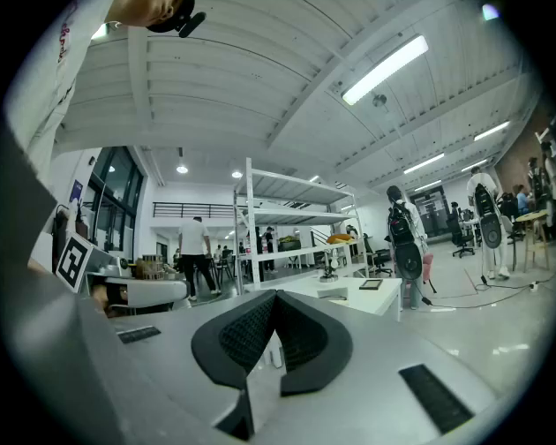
[request] Check: the case seen at (334, 292) nearer than 0.2 m to camera? (yes/no)
[reply] No.
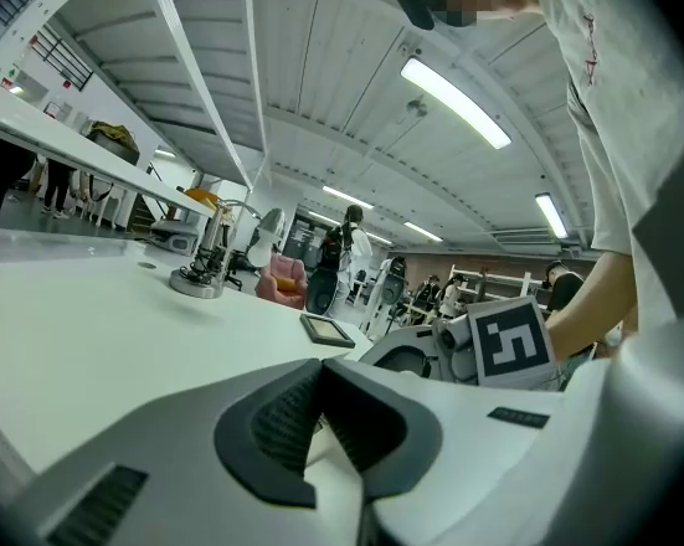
[request] Check: the round metal stand seen at (198, 279) nearer than 0.2 m to camera? (yes/no)
[reply] No.
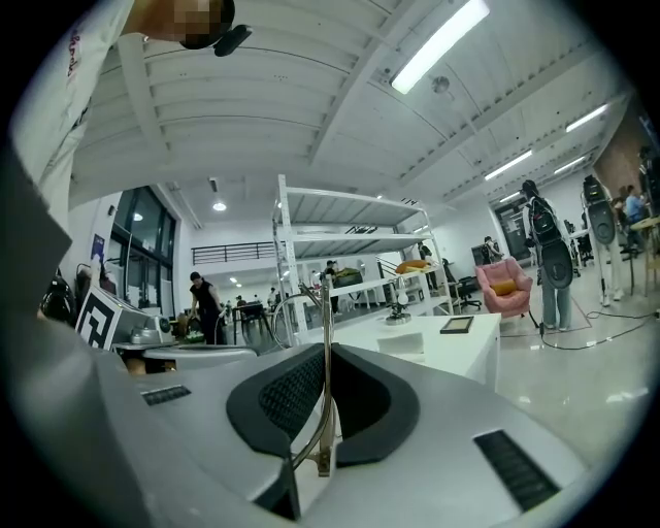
[request] Check: the spot at (450, 329) nearer than 1 m to camera? (yes/no)
[reply] Yes.
